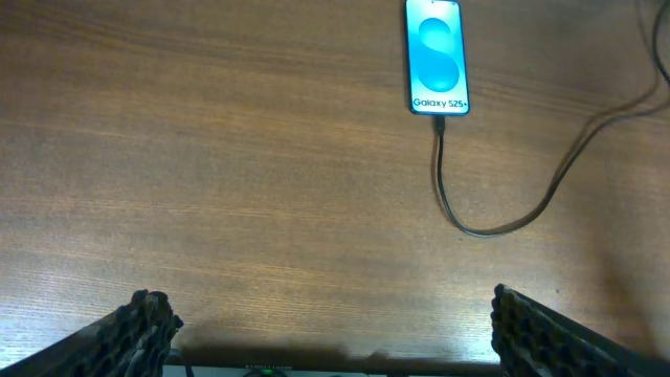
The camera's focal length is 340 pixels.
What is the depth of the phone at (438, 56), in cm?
44.3
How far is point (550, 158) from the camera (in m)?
0.434
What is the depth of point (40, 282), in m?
0.329
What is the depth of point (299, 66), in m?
0.406
